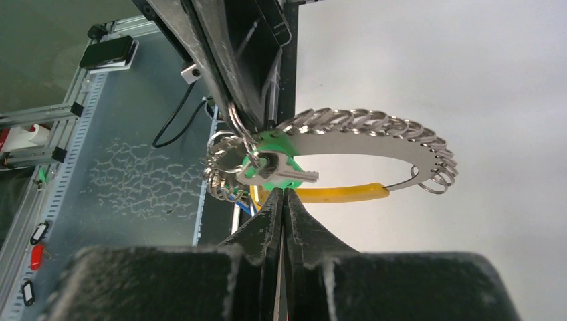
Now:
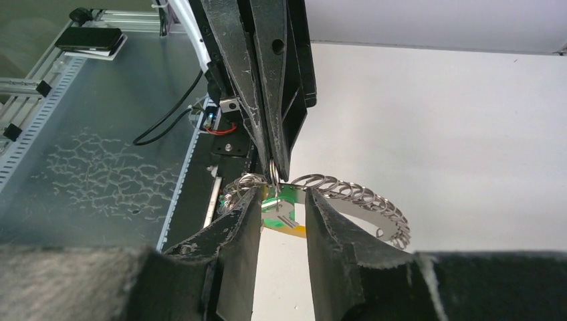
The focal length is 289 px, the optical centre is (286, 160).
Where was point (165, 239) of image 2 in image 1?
[199, 235]
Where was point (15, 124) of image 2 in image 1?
[60, 146]
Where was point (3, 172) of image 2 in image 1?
[59, 192]
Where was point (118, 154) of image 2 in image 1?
[146, 159]
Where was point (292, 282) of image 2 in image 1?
hidden
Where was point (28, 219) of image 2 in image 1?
[83, 231]
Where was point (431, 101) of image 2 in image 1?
[471, 33]
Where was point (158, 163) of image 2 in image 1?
[183, 161]
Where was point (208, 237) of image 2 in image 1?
on the gripper
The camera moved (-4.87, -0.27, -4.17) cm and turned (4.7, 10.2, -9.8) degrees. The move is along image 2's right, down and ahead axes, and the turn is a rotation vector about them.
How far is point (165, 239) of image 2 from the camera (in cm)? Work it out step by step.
Same point in image 1: (199, 235)
Lens distortion: small
Corrected for the turn = (199, 235) rotated by (-4.7, -10.2, 9.8) degrees = (121, 245)
Disparity in x = 121 - 165 = -44 px
Pixels from centre = 121 - 286 = -165 px
Depth = (focal length × move right - pixels from centre × move ahead) / disparity = (289 × (-4.87) - (-165) × (-4.17)) / (-44) = (-1407.43 - 688.05) / (-44) = -2095.48 / (-44) = 47.6 cm
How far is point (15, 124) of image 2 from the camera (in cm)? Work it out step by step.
Same point in image 1: (60, 146)
Lens distortion: small
Corrected for the turn = (60, 146) rotated by (-4.7, -10.2, 9.8) degrees = (-30, 120)
Disparity in x = -30 - 15 = -45 px
Pixels from centre = -30 - 286 = -316 px
Depth = (focal length × move right - pixels from centre × move ahead) / disparity = (289 × (-4.87) - (-316) × (-4.17)) / (-45) = (-1407.43 - 1317.72) / (-45) = -2725.15 / (-45) = 60.6 cm
